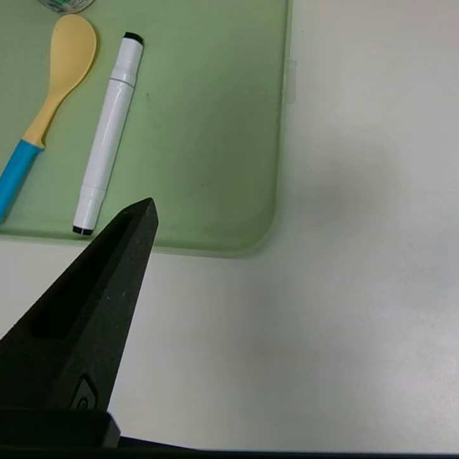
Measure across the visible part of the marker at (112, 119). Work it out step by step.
True size ≈ 15.4 cm
Endpoints: (82, 234), (135, 33)
Apparent size = √((135 − 82)² + (234 − 33)²) = 208 px
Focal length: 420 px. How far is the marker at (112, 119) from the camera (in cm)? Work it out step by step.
Distance from the camera = focal length × true size ÷ apparent size = 420 × 15.4 ÷ 208 = 31.1 cm
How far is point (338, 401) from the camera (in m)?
0.28
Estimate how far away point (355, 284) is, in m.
0.28
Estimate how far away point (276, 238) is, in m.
0.29
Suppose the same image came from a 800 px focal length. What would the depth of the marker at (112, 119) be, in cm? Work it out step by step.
Distance from the camera = focal length × true size ÷ apparent size = 800 × 15.4 ÷ 208 = 59.2 cm
